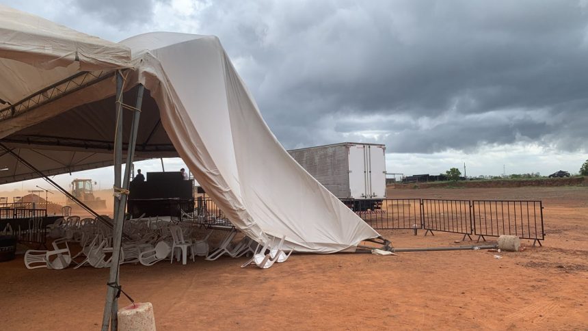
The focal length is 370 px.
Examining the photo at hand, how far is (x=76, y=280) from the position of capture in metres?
6.32

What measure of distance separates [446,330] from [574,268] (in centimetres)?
444

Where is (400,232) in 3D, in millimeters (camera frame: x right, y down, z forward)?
(3697, 2318, 12969)

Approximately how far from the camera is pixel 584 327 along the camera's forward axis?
3.93 m

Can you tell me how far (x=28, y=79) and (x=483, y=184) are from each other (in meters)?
42.9

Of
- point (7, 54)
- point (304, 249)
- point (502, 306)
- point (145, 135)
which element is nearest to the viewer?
point (7, 54)

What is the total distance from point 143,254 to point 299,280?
11.6 ft

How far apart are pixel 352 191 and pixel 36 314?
40.8ft

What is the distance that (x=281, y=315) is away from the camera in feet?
14.7

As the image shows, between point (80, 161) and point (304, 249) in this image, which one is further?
point (80, 161)

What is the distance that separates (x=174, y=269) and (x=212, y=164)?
91.3 inches

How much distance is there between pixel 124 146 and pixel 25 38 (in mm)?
8809

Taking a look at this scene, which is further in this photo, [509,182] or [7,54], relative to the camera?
[509,182]

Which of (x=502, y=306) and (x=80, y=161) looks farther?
(x=80, y=161)

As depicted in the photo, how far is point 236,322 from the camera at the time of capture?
4262 mm

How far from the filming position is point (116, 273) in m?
3.78

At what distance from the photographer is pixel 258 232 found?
735 centimetres

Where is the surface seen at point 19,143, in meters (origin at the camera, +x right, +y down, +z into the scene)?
(-7.43, -0.58, 10.10)

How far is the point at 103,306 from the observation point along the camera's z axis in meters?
4.86

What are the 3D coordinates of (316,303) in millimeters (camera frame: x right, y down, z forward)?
(292, 1821, 4906)

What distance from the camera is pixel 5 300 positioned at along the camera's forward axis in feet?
17.3

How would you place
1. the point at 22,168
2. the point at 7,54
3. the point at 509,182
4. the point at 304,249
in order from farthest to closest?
the point at 509,182 > the point at 22,168 > the point at 304,249 > the point at 7,54

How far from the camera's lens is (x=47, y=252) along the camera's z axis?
728 cm
